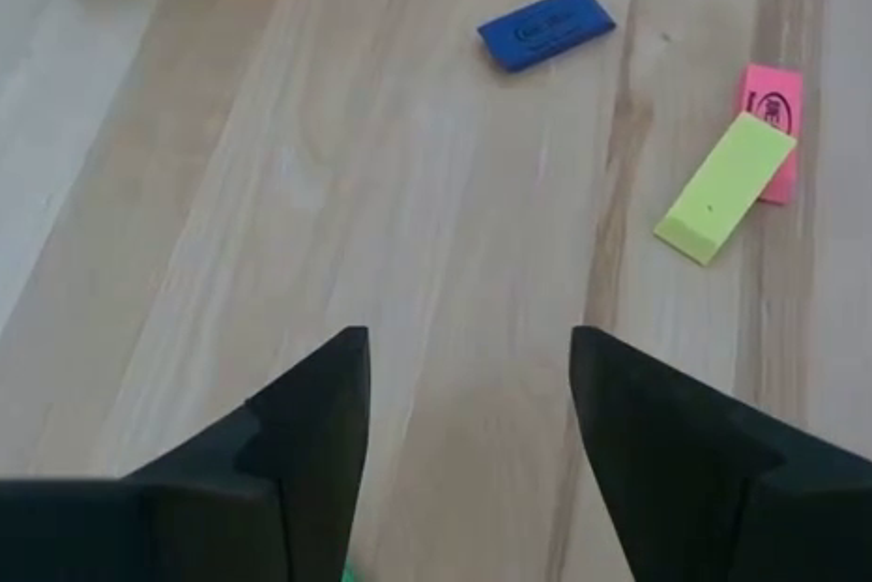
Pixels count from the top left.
Input: Figure out the distance from the fingertips to the blue eraser. Measure in centimeters.
Output: About 15.7 centimeters.
